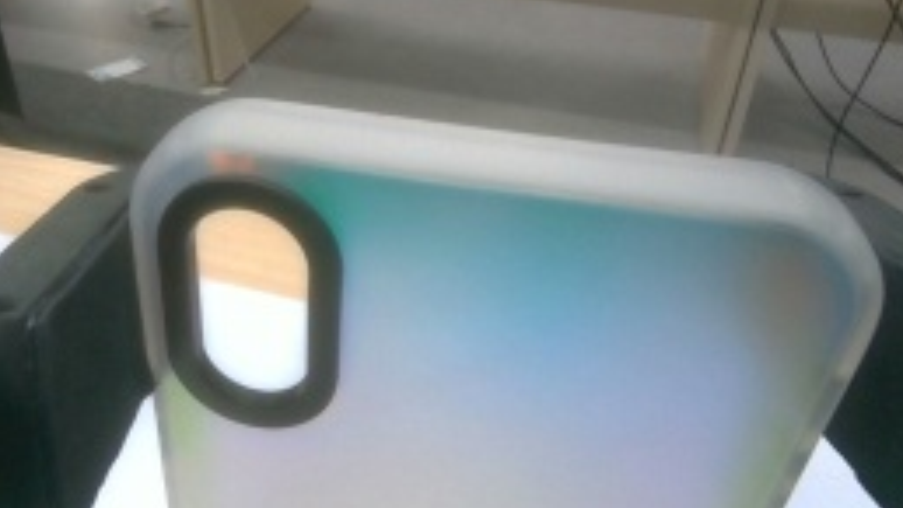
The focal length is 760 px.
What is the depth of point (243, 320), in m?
0.362
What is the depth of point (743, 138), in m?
1.731
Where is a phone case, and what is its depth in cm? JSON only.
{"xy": [593, 306], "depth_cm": 7.5}
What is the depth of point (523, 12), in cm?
233.5
